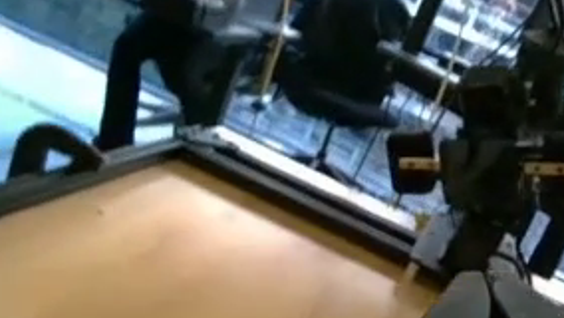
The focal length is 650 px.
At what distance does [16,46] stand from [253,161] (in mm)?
3530

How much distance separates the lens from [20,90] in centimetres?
347.0

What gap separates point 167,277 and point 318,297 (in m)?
0.14

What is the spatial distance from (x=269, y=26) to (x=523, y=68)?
205.6 cm

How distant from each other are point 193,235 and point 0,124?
2711 mm

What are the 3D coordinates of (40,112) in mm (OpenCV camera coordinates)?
(-1116, -216, 3378)

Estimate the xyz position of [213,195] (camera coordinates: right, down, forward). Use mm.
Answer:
(-72, 42, 752)

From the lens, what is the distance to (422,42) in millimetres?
1505

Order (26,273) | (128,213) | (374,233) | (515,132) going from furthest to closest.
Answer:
(374,233), (128,213), (515,132), (26,273)

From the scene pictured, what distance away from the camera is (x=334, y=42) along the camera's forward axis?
287.4 cm

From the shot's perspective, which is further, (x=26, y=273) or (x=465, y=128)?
(x=465, y=128)

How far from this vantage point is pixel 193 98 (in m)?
2.55

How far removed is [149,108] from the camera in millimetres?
3473

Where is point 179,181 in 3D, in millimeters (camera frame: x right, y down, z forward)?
(-109, 26, 759)

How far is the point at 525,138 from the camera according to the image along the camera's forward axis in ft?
1.84

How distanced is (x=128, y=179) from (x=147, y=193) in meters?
0.03

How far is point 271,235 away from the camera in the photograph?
0.71 meters

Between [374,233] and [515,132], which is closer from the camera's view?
[515,132]

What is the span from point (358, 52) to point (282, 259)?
227.8 cm

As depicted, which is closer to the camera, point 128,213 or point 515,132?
point 515,132

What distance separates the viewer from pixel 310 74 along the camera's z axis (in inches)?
115.70

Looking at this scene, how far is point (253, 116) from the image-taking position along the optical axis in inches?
133.44

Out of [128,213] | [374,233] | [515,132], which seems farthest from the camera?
[374,233]
